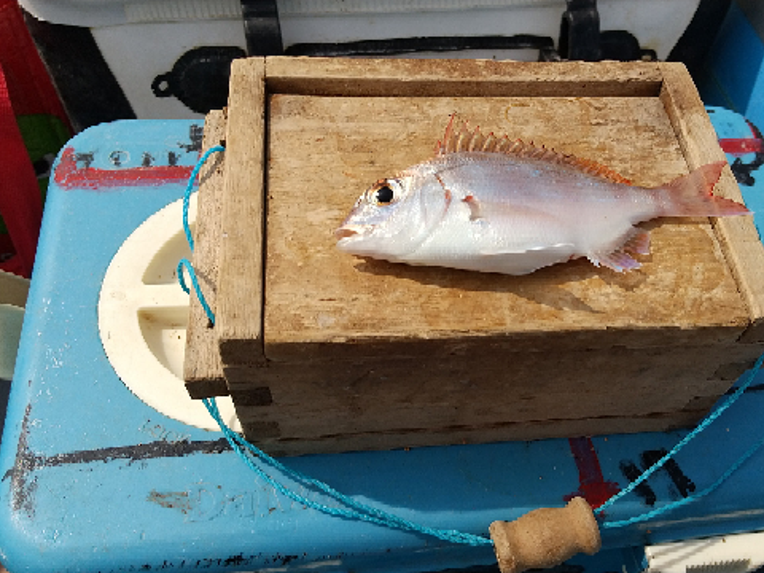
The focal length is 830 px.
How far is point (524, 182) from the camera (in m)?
0.406
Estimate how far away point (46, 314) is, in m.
0.515
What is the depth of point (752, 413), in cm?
50.4
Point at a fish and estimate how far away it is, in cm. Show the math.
Location: (516, 207)
Edge pixels: (347, 217), (745, 207)
Size in pixels = √((745 − 347)² + (217 − 207)²) = 398 px
Real size ≈ 19.2 cm
Depth = focal length × real size ÷ size in pixels = 830 × 19.2 ÷ 398 = 40.0 cm
